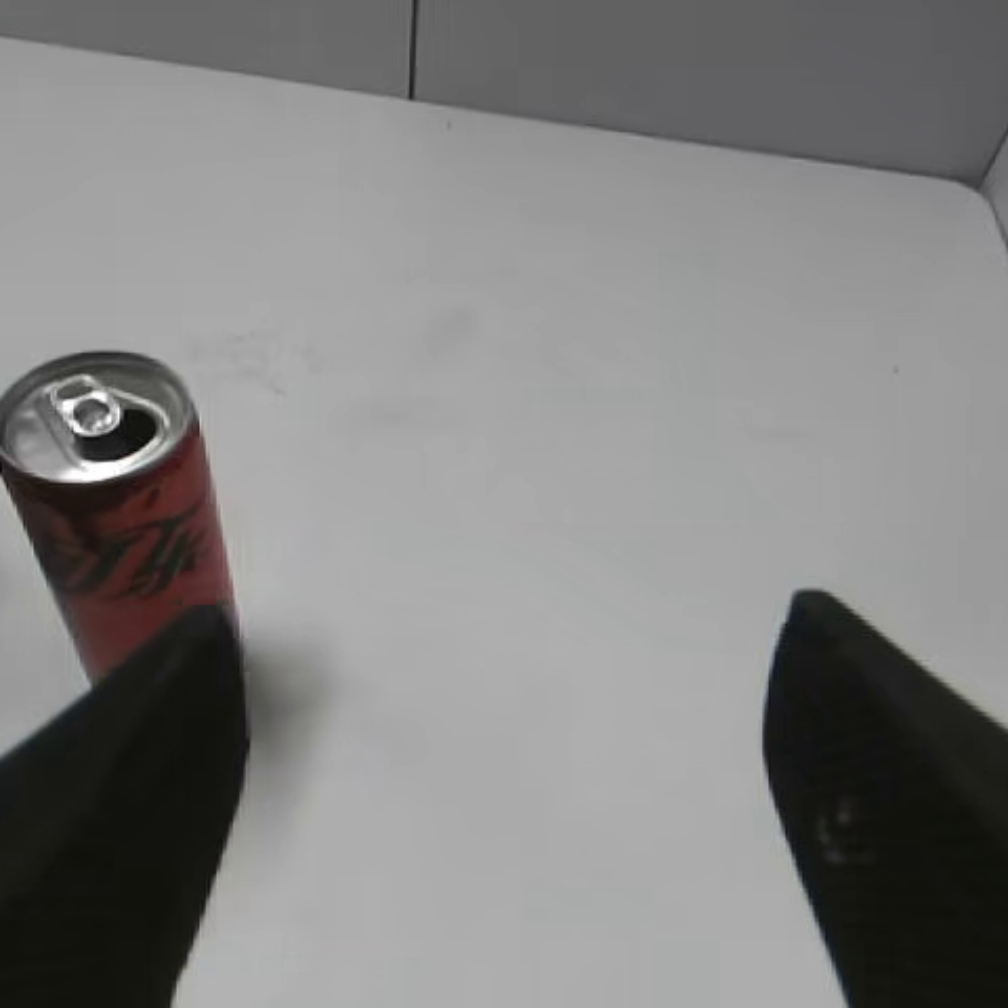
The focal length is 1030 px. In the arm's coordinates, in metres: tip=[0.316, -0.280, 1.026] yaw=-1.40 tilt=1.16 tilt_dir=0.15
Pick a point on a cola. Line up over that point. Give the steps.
Cola: at (122, 515)
Spot straight below the gripper: below the image
Gap right in the image ≈ -0.096 m
Gap up in the image ≈ 0.116 m
Image right, in the arm's axes = (cos(yaw), sin(yaw)) = (cos(-1.40), sin(-1.40)) = (0.170, -0.985)
Image up, in the arm's axes = (-sin(yaw), cos(yaw)) = (0.985, 0.170)
Move = gap right * image right + gap up * image up = -0.096 * (0.170, -0.985) + 0.116 * (0.985, 0.170) = (0.098, 0.114) m
Target = tip + move = (0.316, -0.280) + (0.098, 0.114) = (0.414, -0.166) m
Length of the move = sqrt(0.098^2 + 0.114^2) = 0.150 m
Lined up before moving (within 0.02 m)? 0.150 >= 0.02, so no
